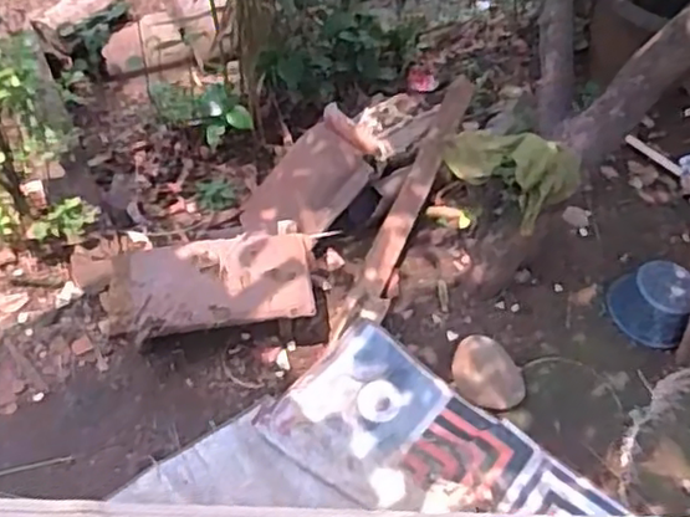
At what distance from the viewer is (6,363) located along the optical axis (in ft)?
5.397

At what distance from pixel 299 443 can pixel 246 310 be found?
11.54 inches

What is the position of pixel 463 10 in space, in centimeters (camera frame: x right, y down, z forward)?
(41.5, -87.5, 276.1)

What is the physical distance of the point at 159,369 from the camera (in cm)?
170.0

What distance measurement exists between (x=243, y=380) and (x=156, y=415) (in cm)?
19.9

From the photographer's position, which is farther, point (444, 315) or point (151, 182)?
point (151, 182)

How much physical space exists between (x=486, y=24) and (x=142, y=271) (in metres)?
1.439

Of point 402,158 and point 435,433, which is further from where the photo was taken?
point 402,158

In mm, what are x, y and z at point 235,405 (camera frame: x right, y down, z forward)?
(-234, 315, 1648)

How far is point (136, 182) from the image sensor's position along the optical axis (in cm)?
201.6

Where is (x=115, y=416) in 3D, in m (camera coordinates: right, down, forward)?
(-0.491, 0.339, 1.630)

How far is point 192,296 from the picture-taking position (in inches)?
61.94

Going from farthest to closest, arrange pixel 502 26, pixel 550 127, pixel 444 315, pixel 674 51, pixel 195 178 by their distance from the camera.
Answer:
pixel 502 26 → pixel 195 178 → pixel 444 315 → pixel 550 127 → pixel 674 51

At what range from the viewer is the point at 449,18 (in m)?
2.801

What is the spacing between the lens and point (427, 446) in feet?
5.246

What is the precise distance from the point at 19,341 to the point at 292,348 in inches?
23.96

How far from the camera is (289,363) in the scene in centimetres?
169.8

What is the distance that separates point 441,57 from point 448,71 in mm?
65

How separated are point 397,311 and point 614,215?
0.613 metres

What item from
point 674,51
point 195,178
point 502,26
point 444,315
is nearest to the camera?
point 674,51

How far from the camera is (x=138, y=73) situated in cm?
239.3

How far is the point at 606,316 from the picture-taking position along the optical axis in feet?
5.830

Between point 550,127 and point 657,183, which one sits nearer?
point 550,127
